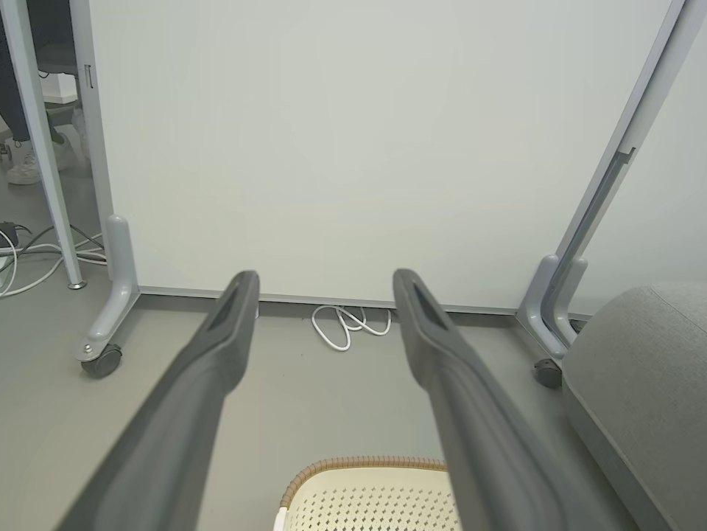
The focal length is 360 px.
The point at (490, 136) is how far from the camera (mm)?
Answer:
Around 691 millimetres.
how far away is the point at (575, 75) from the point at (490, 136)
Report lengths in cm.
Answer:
Around 17.9 centimetres.
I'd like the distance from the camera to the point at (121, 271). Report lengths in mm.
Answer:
It's roughly 727 millimetres from the lens.
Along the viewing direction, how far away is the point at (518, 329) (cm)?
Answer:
The camera is 99.8 centimetres from the point at (518, 329).
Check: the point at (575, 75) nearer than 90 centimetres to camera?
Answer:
Yes.
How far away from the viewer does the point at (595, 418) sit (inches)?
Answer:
It's about 23.9 inches away.
